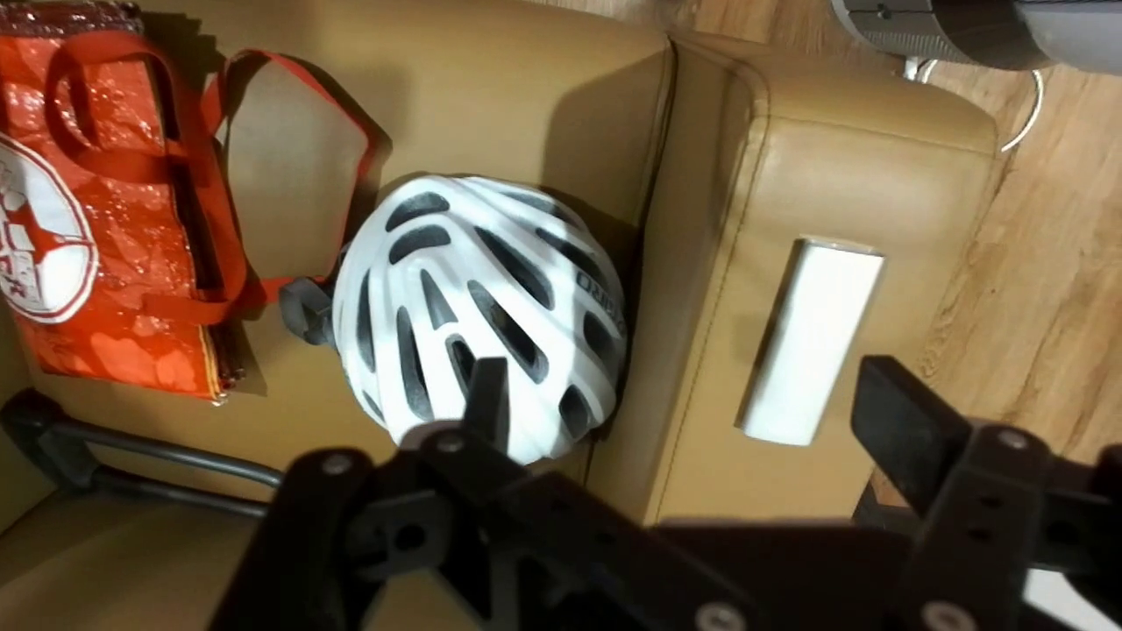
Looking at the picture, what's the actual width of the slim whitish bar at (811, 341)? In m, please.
roughly 0.036 m

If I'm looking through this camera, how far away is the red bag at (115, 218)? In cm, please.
roughly 47.7 cm

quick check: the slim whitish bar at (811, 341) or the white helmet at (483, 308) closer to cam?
the slim whitish bar

